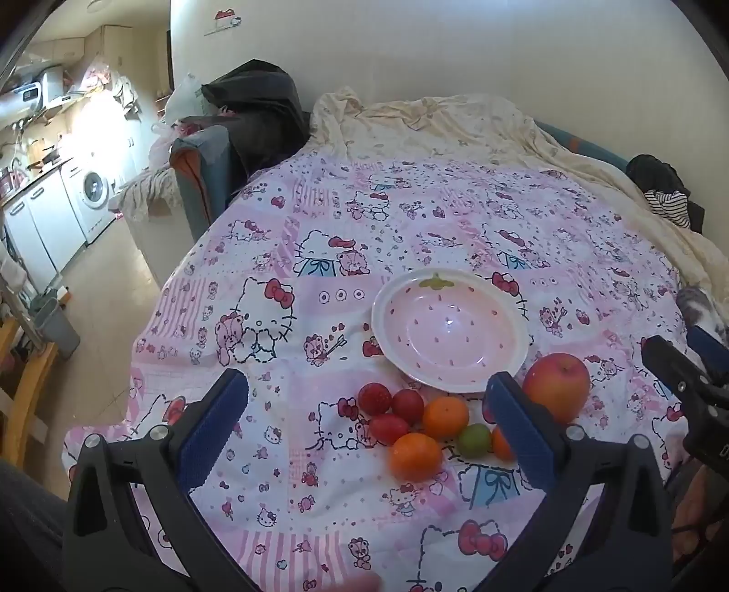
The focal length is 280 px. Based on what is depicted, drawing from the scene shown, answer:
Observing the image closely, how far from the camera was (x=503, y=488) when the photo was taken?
0.579 ft

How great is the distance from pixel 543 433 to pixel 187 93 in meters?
1.284

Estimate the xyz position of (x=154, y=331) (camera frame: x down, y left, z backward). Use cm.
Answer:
(5.1, 27.3, -28.5)

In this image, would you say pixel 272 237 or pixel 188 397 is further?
pixel 272 237

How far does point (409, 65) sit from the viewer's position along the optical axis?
1.188 metres

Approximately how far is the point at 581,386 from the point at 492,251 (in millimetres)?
282

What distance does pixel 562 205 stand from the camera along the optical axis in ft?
2.074

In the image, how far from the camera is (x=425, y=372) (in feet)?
0.955

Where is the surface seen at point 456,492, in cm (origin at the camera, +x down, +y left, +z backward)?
(16.2, -7.3, -17.6)

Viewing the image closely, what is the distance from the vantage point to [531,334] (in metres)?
0.331

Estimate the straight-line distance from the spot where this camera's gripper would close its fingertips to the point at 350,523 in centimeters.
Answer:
14.4

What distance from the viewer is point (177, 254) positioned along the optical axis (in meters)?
0.746

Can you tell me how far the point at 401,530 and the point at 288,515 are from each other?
0.092 m

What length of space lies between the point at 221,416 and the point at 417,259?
0.382 m

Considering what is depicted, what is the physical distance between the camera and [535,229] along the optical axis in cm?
51.8

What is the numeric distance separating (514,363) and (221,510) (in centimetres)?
33.4

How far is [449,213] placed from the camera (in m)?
0.554

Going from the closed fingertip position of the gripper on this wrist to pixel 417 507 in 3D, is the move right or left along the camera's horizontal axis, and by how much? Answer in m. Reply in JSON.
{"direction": "right", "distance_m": 0.039}

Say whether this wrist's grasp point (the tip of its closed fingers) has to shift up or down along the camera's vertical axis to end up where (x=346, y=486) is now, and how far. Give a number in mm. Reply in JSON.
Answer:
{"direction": "down", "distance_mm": 127}

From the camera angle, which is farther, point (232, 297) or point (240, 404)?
point (232, 297)

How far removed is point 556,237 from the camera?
1.628 ft

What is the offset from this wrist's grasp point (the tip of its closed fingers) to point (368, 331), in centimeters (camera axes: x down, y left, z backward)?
(1.1, -0.3, -20.0)

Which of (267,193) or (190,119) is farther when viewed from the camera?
(190,119)

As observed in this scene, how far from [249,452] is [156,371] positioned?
156 mm

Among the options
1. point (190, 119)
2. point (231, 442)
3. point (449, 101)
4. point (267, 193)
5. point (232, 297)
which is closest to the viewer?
point (231, 442)

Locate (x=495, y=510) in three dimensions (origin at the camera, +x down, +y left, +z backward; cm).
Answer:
(18.1, -10.7, -16.1)

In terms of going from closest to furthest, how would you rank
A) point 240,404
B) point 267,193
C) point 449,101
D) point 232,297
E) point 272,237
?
1. point 240,404
2. point 232,297
3. point 272,237
4. point 267,193
5. point 449,101
